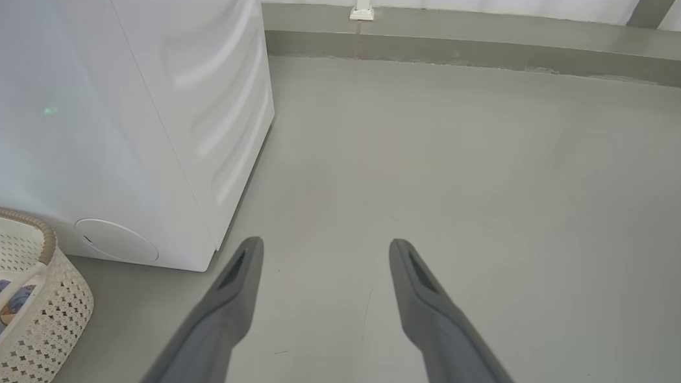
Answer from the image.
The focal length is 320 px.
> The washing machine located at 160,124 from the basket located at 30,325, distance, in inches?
About 9.8 inches
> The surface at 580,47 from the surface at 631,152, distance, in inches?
About 14.6 inches
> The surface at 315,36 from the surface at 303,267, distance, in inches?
About 27.6 inches
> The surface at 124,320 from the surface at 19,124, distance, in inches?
About 10.6 inches
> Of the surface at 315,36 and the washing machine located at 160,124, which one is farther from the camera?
The surface at 315,36
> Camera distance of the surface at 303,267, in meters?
About 0.458 meters
